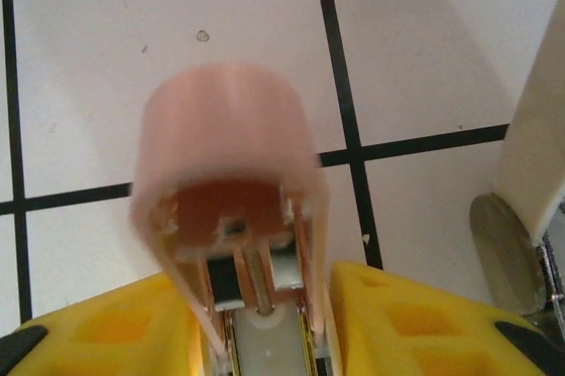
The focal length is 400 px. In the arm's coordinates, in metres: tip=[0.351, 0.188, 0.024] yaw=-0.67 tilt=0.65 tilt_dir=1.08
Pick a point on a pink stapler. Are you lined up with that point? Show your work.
Pink stapler: at (227, 164)
Where the gripper would land if it went straight down: (266, 285)
Gap right in the image ≈ 0.002 m
Gap up in the image ≈ 0.023 m
Image right, in the arm's axes = (cos(yaw), sin(yaw)) = (cos(-0.67), sin(-0.67)) = (0.784, -0.621)
Image up, in the arm's axes = (-sin(yaw), cos(yaw)) = (0.621, 0.784)
Move = gap right × image right + gap up × image up = 0.002 × (0.784, -0.621) + 0.023 × (0.621, 0.784) = (0.016, 0.017) m
New position = tip + move = (0.351, 0.188) + (0.016, 0.017) = (0.367, 0.205) m
Length of the move = √(0.016² + 0.017²) = 0.023 m
Lined up (within 0.02 m)? 0.023 ≥ 0.02, so no
